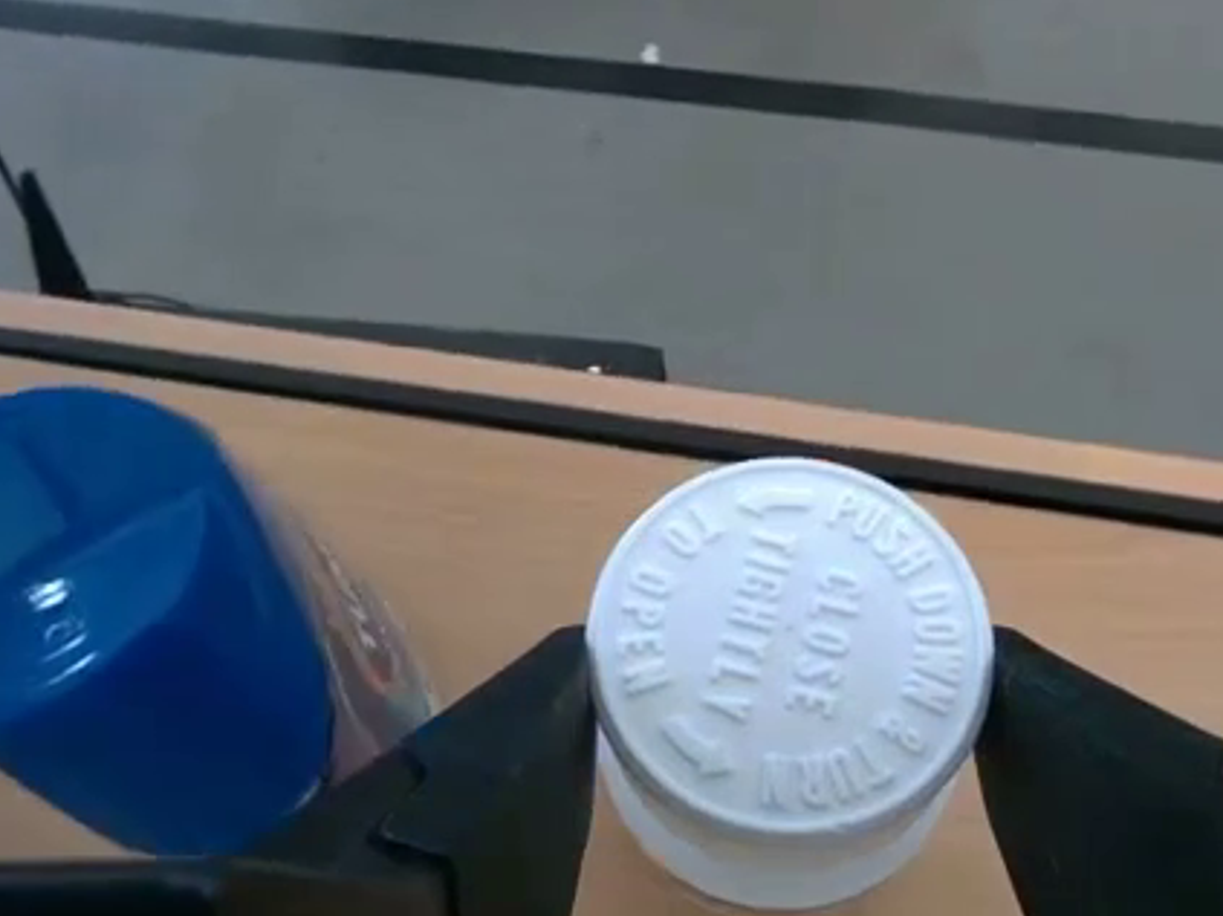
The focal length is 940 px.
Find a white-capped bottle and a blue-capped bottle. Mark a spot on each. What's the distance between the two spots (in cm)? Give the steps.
White-capped bottle: pixel (793, 680), depth ≈ 9.6 cm
Blue-capped bottle: pixel (76, 642), depth ≈ 10.6 cm
Difference in the image plane ≈ 8.0 cm
Depth difference = 10.6 - 9.6 = 1.0 cm
Total distance = sqrt(difference in the image plane^2 + depth difference^2) = sqrt(8.0^2 + 1.0^2) = 8.1 cm
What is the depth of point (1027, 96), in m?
1.472
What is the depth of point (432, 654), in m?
0.197
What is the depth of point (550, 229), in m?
1.358
